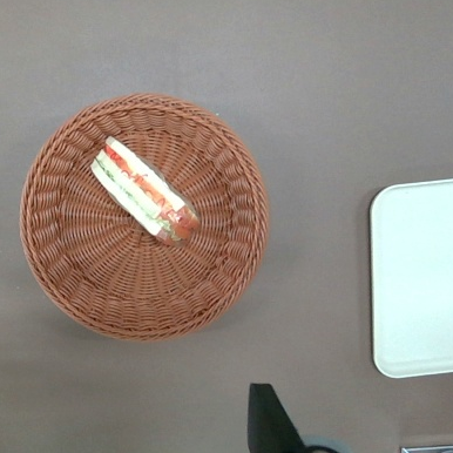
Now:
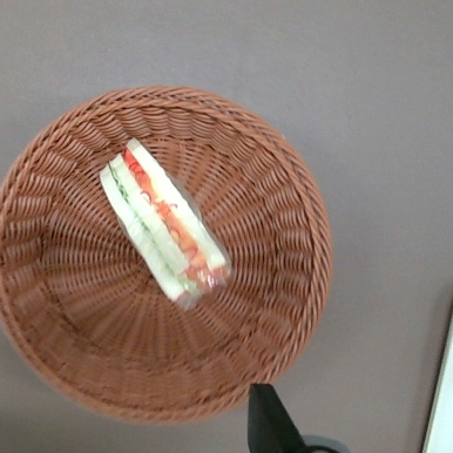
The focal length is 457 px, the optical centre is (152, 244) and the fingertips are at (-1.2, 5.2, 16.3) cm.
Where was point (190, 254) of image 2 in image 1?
[161, 203]
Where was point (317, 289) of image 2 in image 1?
[260, 217]
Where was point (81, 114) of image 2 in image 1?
[70, 126]
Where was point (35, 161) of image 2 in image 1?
[44, 165]
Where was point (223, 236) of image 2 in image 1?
[188, 194]
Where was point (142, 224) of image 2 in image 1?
[126, 192]
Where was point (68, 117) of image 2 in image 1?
[61, 130]
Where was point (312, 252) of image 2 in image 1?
[251, 191]
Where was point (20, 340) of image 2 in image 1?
[57, 297]
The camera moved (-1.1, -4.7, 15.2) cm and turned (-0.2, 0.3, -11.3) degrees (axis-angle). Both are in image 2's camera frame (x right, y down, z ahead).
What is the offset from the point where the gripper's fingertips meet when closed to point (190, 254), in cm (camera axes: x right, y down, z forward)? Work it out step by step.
In image 1: (161, 203)
Lens distortion: small
Corrected for the turn = (161, 203) rotated by (0.2, -0.3, 11.3) degrees = (167, 204)
Disparity in y = 204 - 254 = -50 px
Pixels from centre = 204 - 244 = -40 px
Depth = (focal length × move down - pixels from centre × move ahead) / disparity = (457 × (-4.7) - (-40) × 15.2) / (-50) = (-2147.9 - (-608)) / (-50) = -1539.9 / (-50) = 30.8 cm
Right of the camera = (x - centre x) × depth / focal length = (190 - 152) × 30.8 / 457 = 2.6 cm
Down from the camera = (y - centre y) × depth / focal length = (254 - 244) × 30.8 / 457 = 0.7 cm
From the fingertips = (right, down, depth) - fingertips = (2.6, 0.7, 30.8) - (-1.2, 5.2, 16.3) = (3.8, -4.5, 14.5) cm
Would closing now pinch that exact spot? no
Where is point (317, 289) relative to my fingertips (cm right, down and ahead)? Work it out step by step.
In image 1: (260, 217)
Lens distortion: small
Corrected for the turn = (260, 217) rotated by (0.2, -0.3, 11.3) degrees = (261, 237)
Disparity in x = 261 - 317 = -56 px
Pixels from centre = 261 - 152 = 109 px
Depth = (focal length × move right - pixels from centre × move ahead) / disparity = (457 × (-1.1) - 109 × 15.2) / (-56) = (-502.7 - 1656.8) / (-56) = -2159.5 / (-56) = 38.6 cm
Right of the camera = (x - centre x) × depth / focal length = (317 - 152) × 38.6 / 457 = 13.9 cm
Down from the camera = (y - centre y) × depth / focal length = (289 - 244) × 38.6 / 457 = 3.8 cm
From the fingertips = (right, down, depth) - fingertips = (13.9, 3.8, 38.6) - (-1.2, 5.2, 16.3) = (15.1, -1.4, 22.3) cm
Would closing now pinch that exact spot? no
